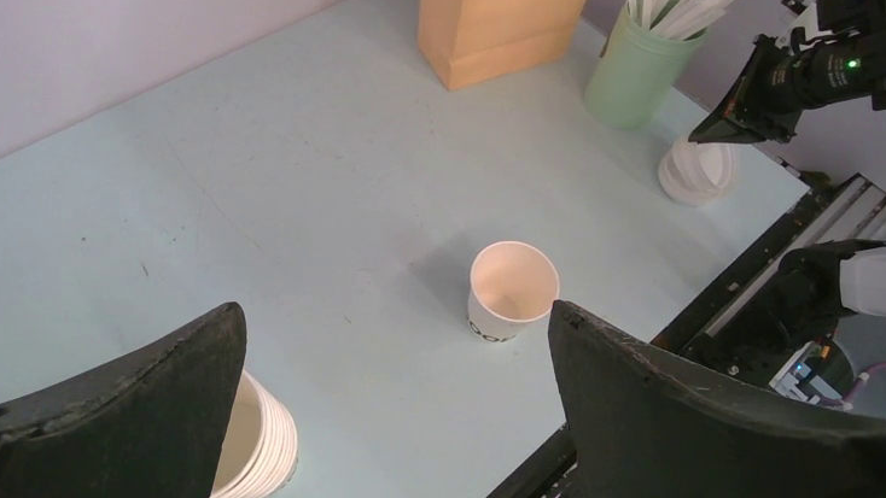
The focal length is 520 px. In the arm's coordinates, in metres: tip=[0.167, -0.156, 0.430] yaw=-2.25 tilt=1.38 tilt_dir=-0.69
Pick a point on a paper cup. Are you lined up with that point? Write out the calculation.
Paper cup: at (514, 277)
Spot straight below the gripper: (382, 469)
Offset right in the image ≈ 0.143 m
Offset up in the image ≈ 0.191 m
Image right, in the arm's axes = (cos(yaw), sin(yaw)) = (cos(-2.25), sin(-2.25)) = (-0.628, -0.778)
Image up, in the arm's axes = (-sin(yaw), cos(yaw)) = (0.778, -0.628)
Move = offset right × image right + offset up × image up = 0.143 × (-0.628, -0.778) + 0.191 × (0.778, -0.628) = (0.059, -0.231) m
Target = tip + move = (0.167, -0.156) + (0.059, -0.231) = (0.226, -0.387) m
Distance to move = √(0.059² + (-0.231)²) = 0.238 m
Lined up (within 0.02 m)? 0.238 ≥ 0.02, so no
